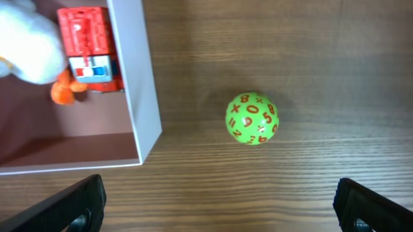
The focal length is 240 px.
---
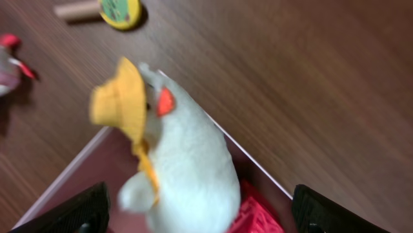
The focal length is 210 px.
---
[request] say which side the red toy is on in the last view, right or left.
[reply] Left
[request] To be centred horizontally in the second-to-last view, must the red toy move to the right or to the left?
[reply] Right
